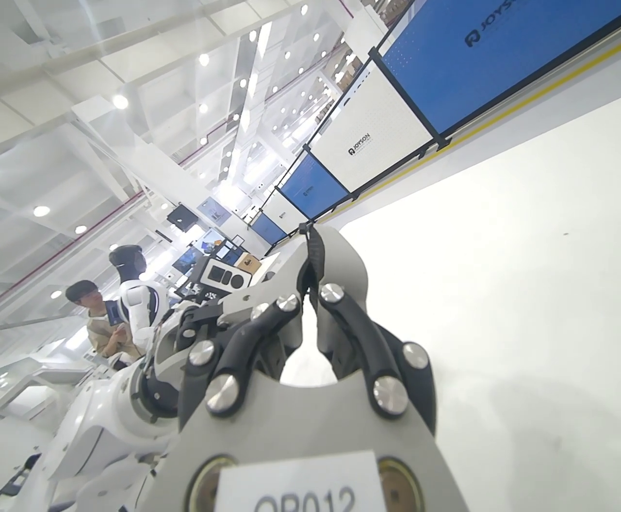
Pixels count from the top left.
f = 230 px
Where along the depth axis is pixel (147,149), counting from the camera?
It's about 470.3 centimetres away.

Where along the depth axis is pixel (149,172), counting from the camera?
It's about 466.6 centimetres away.

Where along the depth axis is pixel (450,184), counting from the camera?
It's about 43.6 centimetres away.

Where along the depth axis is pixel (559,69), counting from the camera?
It's about 153.1 centimetres away.

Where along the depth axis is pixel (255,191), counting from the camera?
It's about 744.4 centimetres away.

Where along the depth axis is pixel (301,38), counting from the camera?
It's about 702.1 centimetres away.

